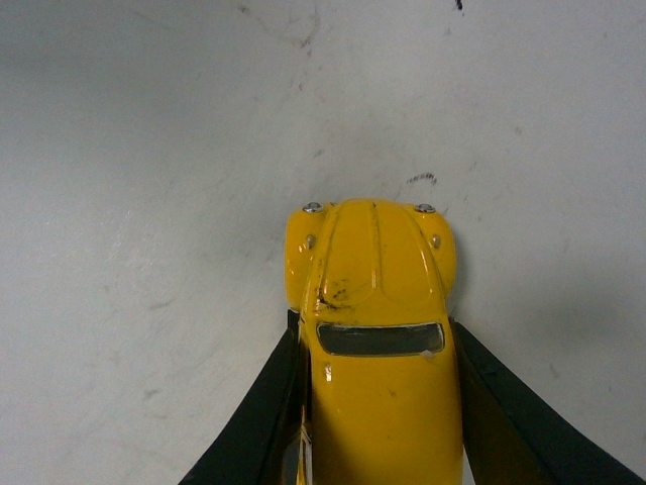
[request] Say the depth of the toy at x=375, y=333. Answer in centimeters. Write "not visible" for anything that's not in the picture.
[reply] 8.8 cm
